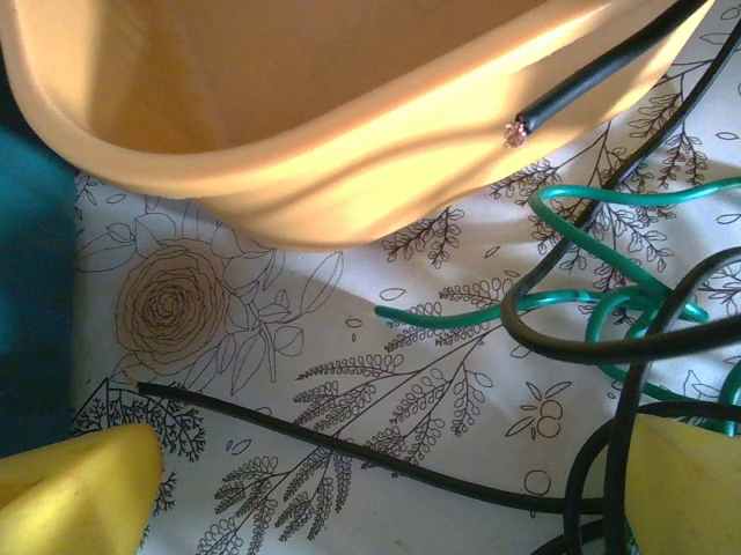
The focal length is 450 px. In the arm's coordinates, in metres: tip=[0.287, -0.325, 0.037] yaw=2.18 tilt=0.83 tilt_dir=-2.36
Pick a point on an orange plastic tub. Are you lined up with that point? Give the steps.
Orange plastic tub: pixel (320, 121)
Spot straight below the gripper: (397, 443)
Error right in the picture ≈ 0.001 m
Error up in the picture ≈ 0.043 m
Picture right, in the arm's axes = (cos(yaw), sin(yaw)) = (cos(2.18), sin(2.18)) = (-0.572, 0.820)
Picture up, in the arm's axes = (-sin(yaw), cos(yaw)) = (-0.820, -0.572)
Move = error right × picture right + error up × picture up = 0.001 × (-0.572, 0.820) + 0.043 × (-0.820, -0.572) = (-0.036, -0.024) m
New position = tip + move = (0.287, -0.325) + (-0.036, -0.024) = (0.251, -0.349) m
Distance to move = √((-0.036)² + (-0.024)²) = 0.043 m
Lined up (within 0.02 m)? 0.043 ≥ 0.02, so no
